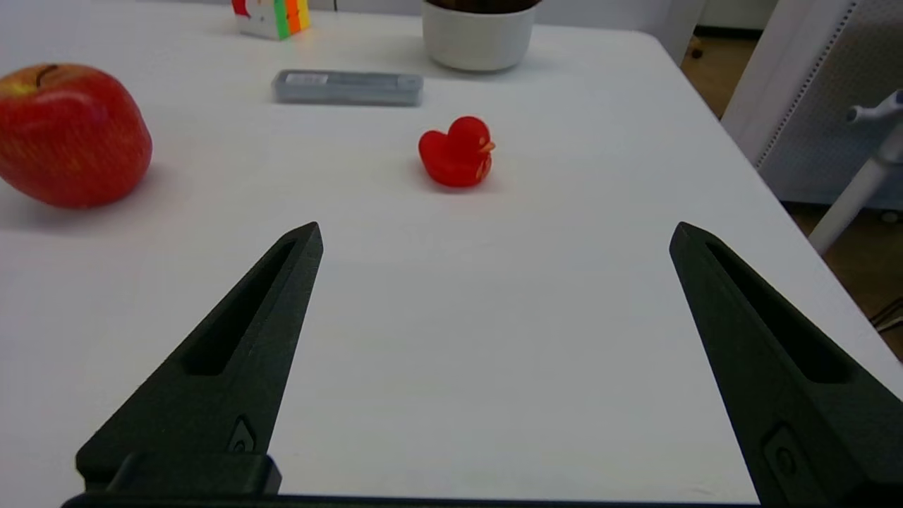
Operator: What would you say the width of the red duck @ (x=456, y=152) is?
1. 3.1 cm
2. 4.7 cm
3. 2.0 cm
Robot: 2
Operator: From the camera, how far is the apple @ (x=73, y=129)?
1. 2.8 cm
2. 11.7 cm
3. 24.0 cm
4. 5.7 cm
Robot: 3
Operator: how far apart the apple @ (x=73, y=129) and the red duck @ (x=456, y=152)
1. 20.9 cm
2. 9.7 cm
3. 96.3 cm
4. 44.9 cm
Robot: 1
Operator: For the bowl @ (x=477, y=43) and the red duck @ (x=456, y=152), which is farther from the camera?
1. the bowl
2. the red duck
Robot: 1
